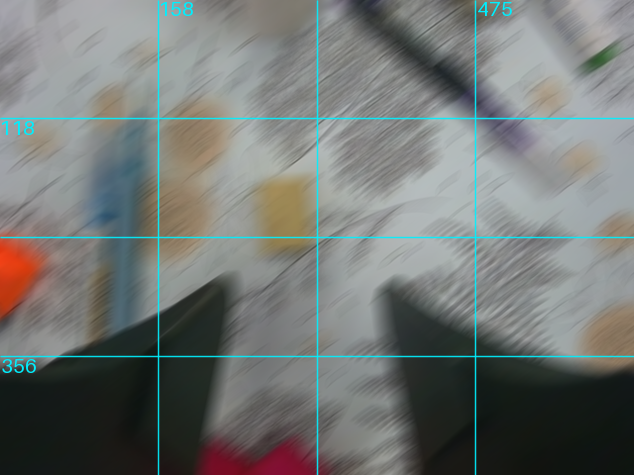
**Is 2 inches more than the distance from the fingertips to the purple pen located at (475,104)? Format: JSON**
{"value": false}

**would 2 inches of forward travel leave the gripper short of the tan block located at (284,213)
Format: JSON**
{"value": false}

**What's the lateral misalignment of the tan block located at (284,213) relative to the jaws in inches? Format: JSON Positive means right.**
{"right_in": -0.4}

